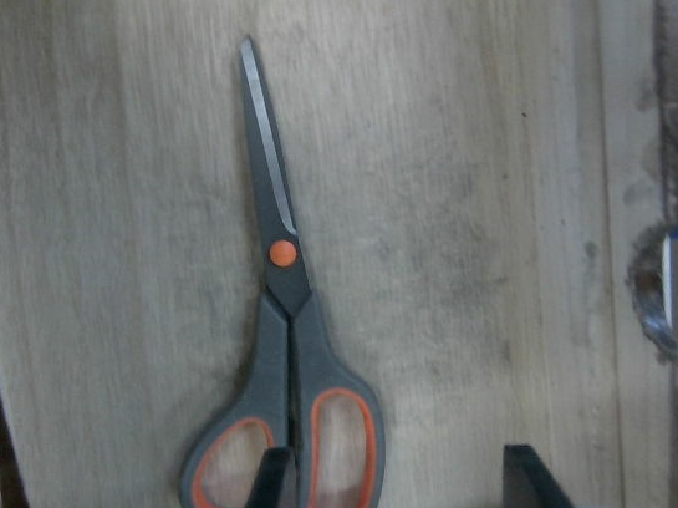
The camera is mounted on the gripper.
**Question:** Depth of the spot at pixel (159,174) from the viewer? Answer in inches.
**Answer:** 8.5 in

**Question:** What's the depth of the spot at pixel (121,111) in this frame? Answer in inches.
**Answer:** 8.4 in

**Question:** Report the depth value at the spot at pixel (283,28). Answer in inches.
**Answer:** 8.5 in

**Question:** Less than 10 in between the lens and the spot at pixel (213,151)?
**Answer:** yes

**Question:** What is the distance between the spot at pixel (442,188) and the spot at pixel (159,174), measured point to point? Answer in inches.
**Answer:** 4.2 in

